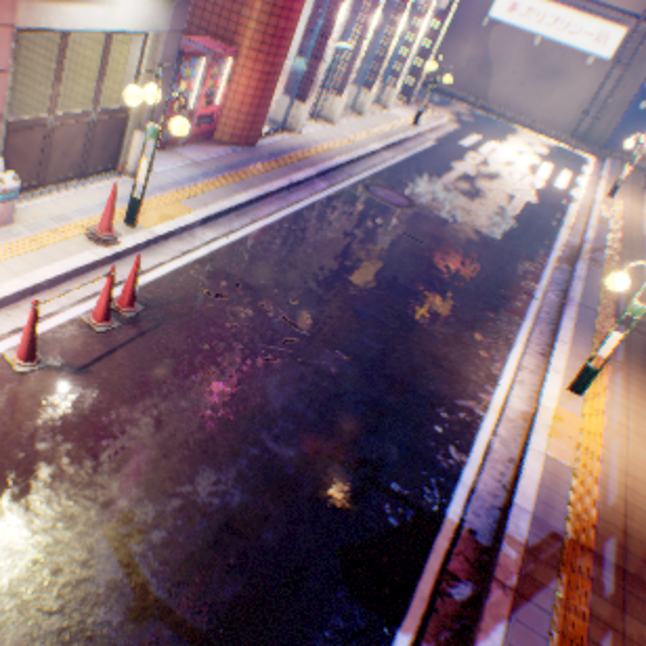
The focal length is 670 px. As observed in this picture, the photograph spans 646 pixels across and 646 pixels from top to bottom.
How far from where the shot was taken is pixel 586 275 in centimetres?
1714

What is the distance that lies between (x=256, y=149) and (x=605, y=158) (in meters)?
23.8

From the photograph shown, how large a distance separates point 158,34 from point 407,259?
661cm

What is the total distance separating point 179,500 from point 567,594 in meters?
4.03

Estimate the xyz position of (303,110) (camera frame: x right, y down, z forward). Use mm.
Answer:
(-705, -5793, 18533)

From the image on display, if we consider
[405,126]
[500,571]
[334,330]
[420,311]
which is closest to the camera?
[500,571]

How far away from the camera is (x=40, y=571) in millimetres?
5163

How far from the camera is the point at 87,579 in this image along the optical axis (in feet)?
17.4

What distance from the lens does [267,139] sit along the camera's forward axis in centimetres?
1752

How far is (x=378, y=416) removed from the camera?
9.07m

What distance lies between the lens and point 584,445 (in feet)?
33.1

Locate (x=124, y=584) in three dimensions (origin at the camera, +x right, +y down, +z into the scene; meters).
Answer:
(-1.69, 2.20, 5.41)

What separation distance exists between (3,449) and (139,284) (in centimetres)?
395

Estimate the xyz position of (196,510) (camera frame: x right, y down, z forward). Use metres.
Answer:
(-1.28, 1.83, 6.41)

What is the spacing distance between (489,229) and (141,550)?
1456 cm

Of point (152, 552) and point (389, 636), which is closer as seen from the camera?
point (152, 552)

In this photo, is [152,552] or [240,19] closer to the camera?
[152,552]

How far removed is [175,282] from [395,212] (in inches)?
319

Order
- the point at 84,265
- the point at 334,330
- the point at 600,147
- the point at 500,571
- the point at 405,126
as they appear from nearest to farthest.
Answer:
the point at 500,571 < the point at 84,265 < the point at 334,330 < the point at 405,126 < the point at 600,147

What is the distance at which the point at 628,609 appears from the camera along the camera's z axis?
24.6 feet

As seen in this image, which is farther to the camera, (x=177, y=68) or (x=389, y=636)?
(x=177, y=68)

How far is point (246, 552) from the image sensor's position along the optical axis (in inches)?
246

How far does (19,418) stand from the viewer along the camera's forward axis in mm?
6418
